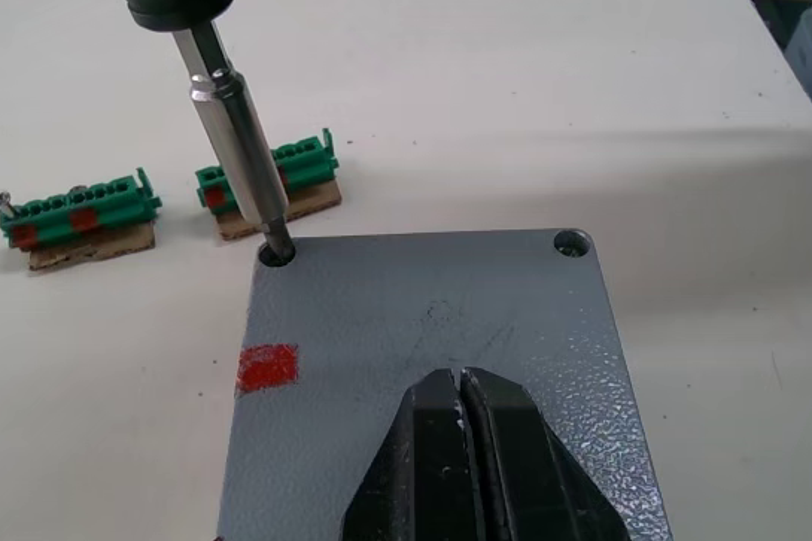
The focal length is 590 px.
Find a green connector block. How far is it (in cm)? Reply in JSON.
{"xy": [113, 204], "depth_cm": 19.7}
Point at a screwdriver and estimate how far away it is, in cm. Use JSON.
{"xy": [184, 11], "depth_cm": 8.2}
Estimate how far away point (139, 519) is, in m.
0.150
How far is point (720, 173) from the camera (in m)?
0.217
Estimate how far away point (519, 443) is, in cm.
7.9
